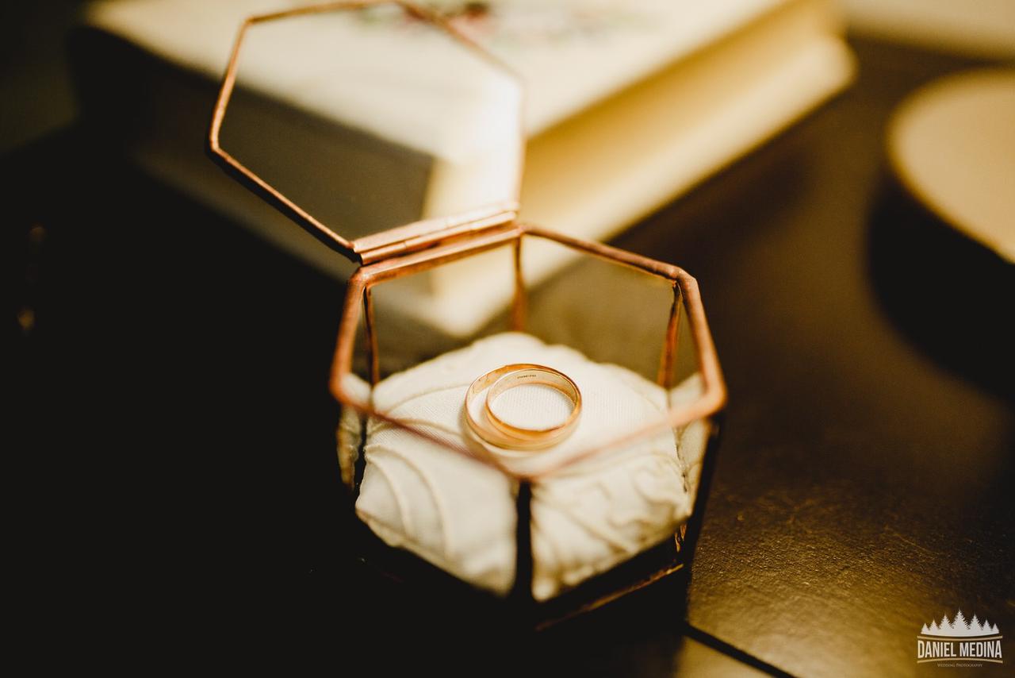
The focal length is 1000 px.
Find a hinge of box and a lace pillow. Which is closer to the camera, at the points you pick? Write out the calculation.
Hinge of box: pixel (431, 233), depth ≈ 19.4 cm
Lace pillow: pixel (485, 497), depth ≈ 16.6 cm
Compare the depths: 16.6 < 19.4
Closer to the camera: lace pillow
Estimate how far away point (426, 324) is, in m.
0.259
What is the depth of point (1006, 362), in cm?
26.1
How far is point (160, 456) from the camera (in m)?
0.232
